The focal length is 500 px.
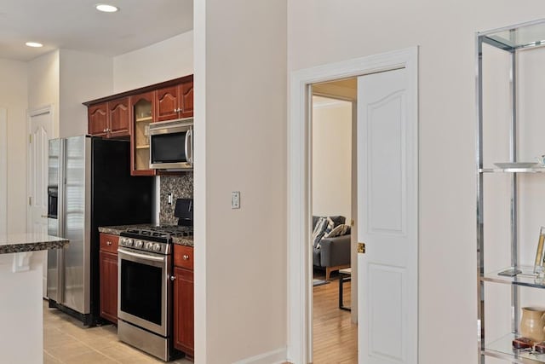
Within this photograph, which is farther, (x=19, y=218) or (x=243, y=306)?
(x=19, y=218)

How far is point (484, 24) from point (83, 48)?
4.44 metres

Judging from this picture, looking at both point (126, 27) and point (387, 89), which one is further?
point (126, 27)

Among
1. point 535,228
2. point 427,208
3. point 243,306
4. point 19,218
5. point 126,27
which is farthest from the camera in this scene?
point 19,218

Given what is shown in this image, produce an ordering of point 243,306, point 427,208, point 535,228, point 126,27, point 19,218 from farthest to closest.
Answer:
1. point 19,218
2. point 126,27
3. point 243,306
4. point 427,208
5. point 535,228

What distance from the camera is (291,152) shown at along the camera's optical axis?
376 centimetres

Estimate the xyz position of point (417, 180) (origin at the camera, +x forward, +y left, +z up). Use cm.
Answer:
(298, -87, 1)

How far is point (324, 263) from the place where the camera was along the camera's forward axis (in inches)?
276

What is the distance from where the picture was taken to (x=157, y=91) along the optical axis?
15.1 ft

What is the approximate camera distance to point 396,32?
309cm

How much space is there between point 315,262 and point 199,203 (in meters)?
4.18

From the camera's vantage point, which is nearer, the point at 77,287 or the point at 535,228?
the point at 535,228

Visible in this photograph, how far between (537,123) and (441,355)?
1.39m

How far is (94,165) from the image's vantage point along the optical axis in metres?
4.79

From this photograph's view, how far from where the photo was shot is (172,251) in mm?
3820

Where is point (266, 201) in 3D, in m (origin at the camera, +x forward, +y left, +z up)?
(3.67, 0.04, -0.14)

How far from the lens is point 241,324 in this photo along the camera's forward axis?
3.49 meters

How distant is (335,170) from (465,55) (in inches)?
219

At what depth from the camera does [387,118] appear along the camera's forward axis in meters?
3.28

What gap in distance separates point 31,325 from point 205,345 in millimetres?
1060

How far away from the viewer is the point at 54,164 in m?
5.26

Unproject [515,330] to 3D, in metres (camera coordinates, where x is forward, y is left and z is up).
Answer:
(2.54, -1.24, -0.76)

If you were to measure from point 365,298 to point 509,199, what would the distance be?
123 cm
